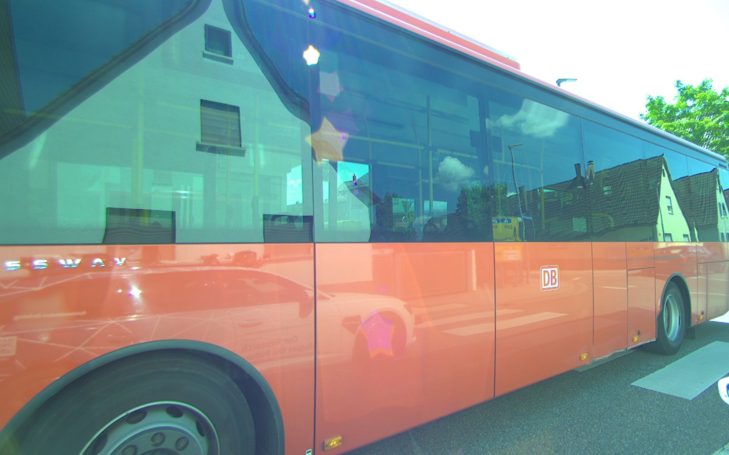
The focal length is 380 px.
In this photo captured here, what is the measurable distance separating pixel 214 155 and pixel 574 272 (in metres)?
3.32

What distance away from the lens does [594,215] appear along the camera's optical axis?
12.9 ft

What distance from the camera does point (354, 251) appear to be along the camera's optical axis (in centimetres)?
223

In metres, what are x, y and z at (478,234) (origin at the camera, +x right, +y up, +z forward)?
(0.84, -0.05, 2.80)

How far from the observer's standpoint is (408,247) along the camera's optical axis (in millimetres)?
2439

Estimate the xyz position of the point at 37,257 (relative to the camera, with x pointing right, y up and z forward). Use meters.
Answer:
(-1.22, -0.11, 1.43)

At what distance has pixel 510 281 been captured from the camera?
304cm

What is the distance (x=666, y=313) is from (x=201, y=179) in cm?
627

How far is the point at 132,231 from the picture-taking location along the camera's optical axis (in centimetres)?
160

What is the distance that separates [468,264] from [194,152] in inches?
76.3

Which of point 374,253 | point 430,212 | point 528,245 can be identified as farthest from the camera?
point 528,245

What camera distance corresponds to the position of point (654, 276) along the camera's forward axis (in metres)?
4.63

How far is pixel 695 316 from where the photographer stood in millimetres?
5538

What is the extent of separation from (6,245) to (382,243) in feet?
5.60

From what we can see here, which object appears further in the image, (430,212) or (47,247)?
(430,212)

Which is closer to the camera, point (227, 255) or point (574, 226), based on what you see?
point (227, 255)

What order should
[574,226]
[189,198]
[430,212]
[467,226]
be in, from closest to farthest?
[189,198] < [430,212] < [467,226] < [574,226]

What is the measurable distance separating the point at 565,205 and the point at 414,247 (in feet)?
6.30

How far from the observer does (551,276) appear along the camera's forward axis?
3.40 meters

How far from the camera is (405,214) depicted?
2.43 meters

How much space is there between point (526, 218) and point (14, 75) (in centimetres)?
418

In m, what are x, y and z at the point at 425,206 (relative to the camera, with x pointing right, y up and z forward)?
(0.41, 0.14, 2.59)

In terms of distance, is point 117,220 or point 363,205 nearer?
point 117,220
